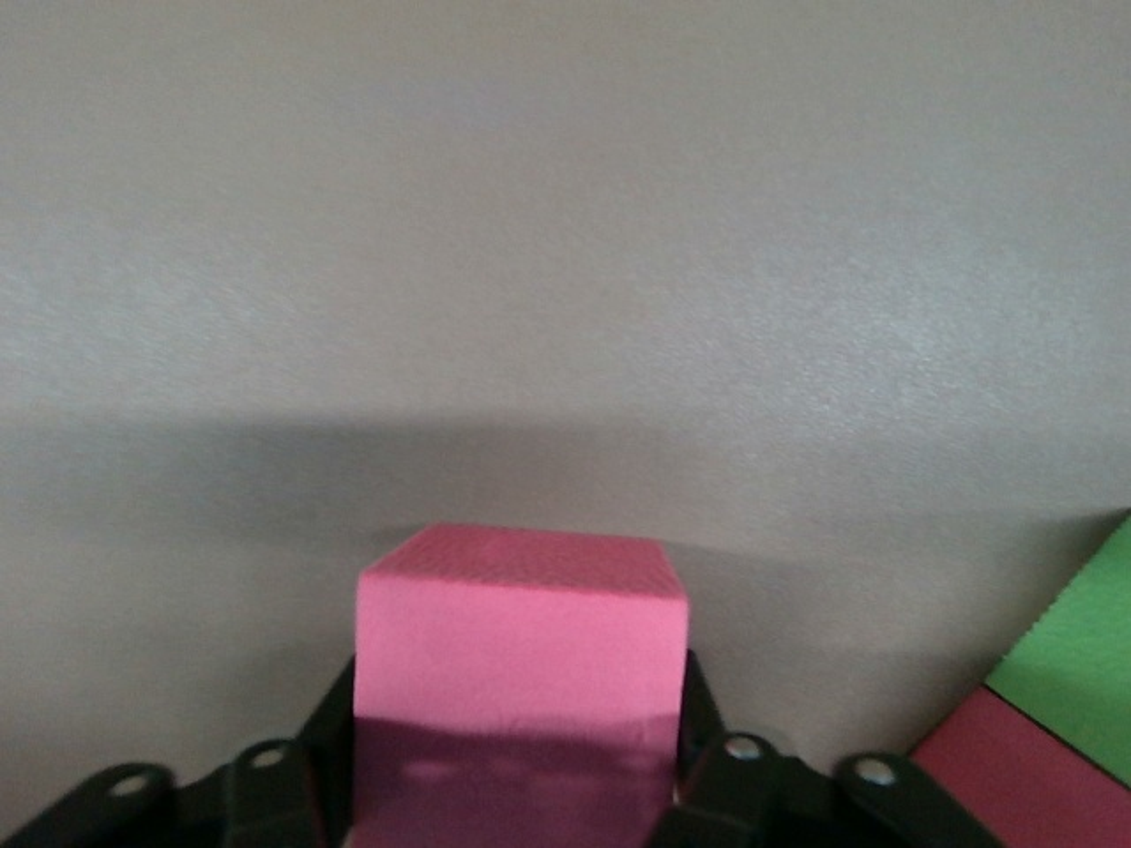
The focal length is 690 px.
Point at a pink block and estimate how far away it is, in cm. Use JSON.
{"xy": [523, 652], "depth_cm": 12.2}
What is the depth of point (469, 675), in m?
0.122
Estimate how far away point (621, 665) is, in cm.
12.2
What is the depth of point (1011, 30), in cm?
17.1
